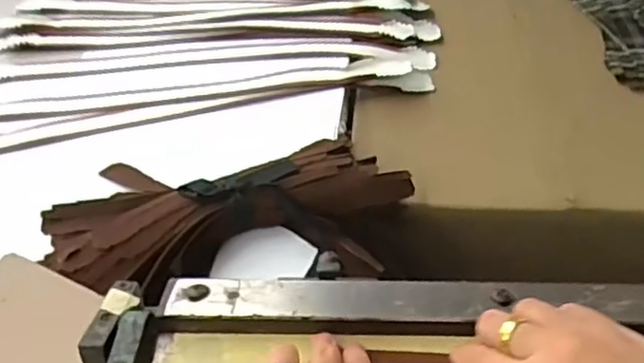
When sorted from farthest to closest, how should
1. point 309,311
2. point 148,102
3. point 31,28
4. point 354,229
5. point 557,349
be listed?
point 31,28 → point 148,102 → point 354,229 → point 309,311 → point 557,349

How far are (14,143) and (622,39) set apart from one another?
75.9 cm

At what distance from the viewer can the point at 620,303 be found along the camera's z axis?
385mm

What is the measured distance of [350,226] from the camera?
2.121 feet

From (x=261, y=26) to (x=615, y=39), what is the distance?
18.35 inches

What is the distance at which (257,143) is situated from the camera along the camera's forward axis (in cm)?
70.7

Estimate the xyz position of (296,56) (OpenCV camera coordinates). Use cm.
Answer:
(-3.2, -16.0, 83.9)

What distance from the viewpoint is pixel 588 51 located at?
825 mm

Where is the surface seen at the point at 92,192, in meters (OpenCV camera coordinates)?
(-0.231, 0.011, 0.657)

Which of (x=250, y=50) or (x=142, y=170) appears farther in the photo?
(x=250, y=50)

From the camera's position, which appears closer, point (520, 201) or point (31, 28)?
point (520, 201)

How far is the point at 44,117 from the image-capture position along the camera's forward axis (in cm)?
77.5

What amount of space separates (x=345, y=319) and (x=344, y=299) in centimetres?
1.5

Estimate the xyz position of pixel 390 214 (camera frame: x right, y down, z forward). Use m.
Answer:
(0.069, 0.033, 0.655)

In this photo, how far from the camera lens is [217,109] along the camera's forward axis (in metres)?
0.784

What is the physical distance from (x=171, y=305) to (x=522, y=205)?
0.401 meters

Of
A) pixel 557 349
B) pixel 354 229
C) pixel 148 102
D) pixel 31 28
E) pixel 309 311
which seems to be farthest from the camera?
pixel 31 28

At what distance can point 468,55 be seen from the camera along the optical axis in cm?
82.6

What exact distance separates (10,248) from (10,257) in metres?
0.013

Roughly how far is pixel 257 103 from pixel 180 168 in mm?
146

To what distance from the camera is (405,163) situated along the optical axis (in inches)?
27.31

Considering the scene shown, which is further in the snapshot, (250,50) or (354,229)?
(250,50)

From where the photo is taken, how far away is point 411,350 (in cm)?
36.7
